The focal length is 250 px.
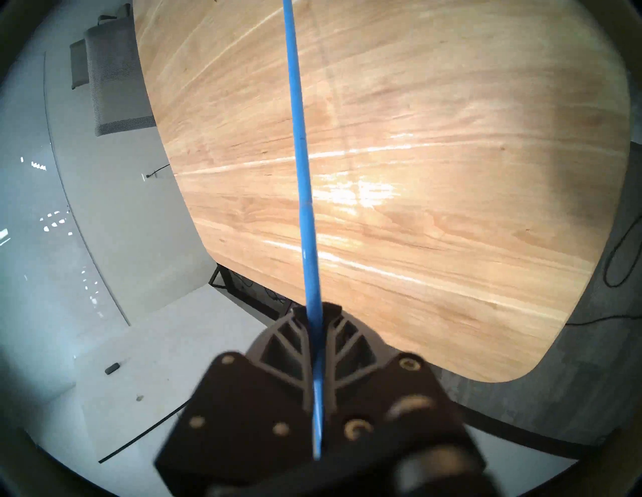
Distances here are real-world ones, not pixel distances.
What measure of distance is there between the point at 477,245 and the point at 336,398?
239mm

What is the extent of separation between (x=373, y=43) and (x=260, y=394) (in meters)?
0.300

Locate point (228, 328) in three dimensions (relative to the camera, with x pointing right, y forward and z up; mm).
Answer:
(-740, 1927, -663)

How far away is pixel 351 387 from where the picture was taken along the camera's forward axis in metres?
0.071

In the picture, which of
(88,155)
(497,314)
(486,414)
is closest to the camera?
(497,314)

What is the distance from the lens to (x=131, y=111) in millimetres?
808

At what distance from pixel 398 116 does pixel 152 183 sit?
2.582 metres

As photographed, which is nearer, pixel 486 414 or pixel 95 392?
pixel 486 414

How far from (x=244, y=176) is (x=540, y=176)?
45.9cm

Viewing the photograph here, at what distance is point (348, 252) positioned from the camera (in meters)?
0.372

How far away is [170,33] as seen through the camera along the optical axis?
0.451m

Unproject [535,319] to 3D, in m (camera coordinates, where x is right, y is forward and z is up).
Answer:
(0.230, 0.223, -0.078)

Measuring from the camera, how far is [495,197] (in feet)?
0.689

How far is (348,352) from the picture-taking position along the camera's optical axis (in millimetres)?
85

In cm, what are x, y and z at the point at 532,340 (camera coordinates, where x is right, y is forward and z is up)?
(23.8, 23.3, -10.5)

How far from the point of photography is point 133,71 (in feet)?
2.427

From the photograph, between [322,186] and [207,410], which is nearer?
[207,410]

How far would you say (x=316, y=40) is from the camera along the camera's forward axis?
25.7 cm

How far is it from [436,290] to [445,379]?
1418 millimetres

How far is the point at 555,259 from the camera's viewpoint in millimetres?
191

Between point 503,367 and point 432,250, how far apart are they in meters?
0.180

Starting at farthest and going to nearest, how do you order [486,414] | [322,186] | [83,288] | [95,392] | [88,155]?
[83,288] → [88,155] → [95,392] → [486,414] → [322,186]

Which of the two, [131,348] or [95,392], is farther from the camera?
[131,348]
